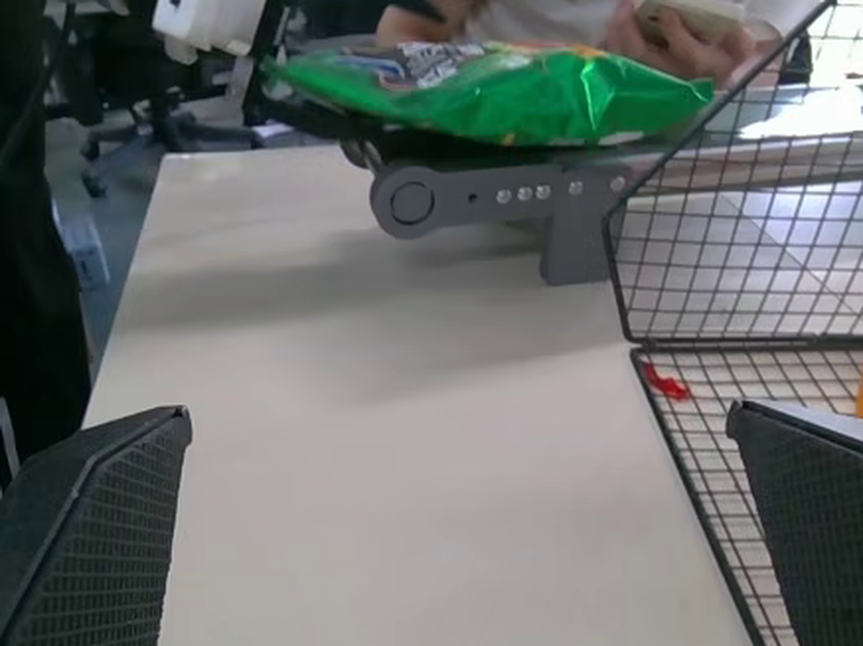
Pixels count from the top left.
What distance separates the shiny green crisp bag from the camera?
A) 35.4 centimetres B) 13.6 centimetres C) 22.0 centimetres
A)
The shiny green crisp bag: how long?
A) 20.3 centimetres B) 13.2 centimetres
A)
